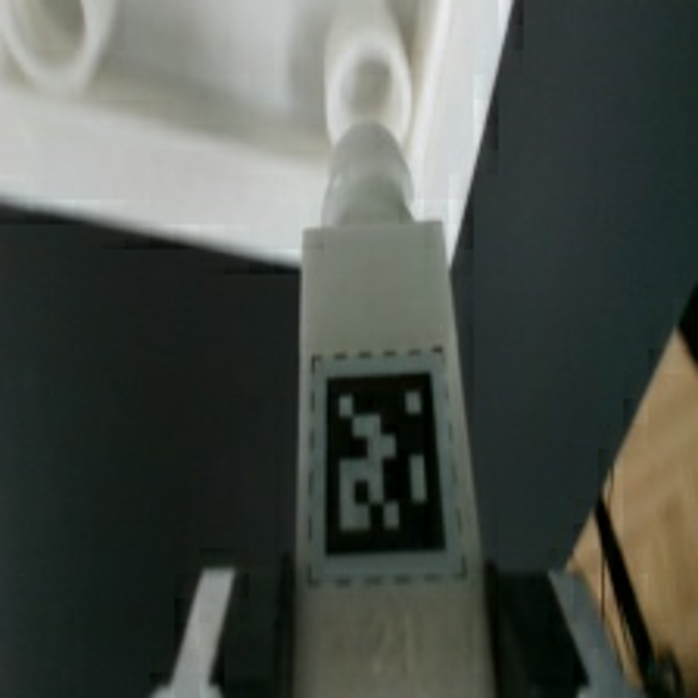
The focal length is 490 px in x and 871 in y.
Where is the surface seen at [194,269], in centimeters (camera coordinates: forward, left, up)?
(24.5, 7.9, 2.1)

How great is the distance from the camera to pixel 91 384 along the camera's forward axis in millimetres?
268

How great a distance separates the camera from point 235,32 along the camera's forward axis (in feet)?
0.66

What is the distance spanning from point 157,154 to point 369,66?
0.08 metres

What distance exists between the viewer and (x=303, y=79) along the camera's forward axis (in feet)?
0.69

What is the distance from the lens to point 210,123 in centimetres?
19.3

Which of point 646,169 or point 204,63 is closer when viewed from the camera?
point 204,63

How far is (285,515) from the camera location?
0.32 metres

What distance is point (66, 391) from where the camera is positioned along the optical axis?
0.882 ft

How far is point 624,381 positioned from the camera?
29.7cm

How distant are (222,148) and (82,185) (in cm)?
5.6

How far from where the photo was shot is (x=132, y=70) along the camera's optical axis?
0.653ft

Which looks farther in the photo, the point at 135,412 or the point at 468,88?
the point at 135,412

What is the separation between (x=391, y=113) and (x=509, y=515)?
0.684 ft

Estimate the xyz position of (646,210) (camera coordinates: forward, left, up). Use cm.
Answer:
(25.2, -14.9, 3.8)

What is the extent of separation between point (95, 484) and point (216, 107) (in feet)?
0.57

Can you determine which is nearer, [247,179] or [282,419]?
[247,179]

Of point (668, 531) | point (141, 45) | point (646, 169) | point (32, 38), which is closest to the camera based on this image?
point (32, 38)

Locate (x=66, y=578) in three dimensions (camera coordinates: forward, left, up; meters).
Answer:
(0.331, 0.192, -0.088)

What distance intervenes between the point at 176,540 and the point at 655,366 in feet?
1.00

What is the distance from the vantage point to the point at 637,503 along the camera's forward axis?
1.50m

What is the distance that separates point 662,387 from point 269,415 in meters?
1.36

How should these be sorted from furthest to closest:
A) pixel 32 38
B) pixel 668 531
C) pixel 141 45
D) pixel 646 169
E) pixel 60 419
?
1. pixel 668 531
2. pixel 60 419
3. pixel 646 169
4. pixel 141 45
5. pixel 32 38
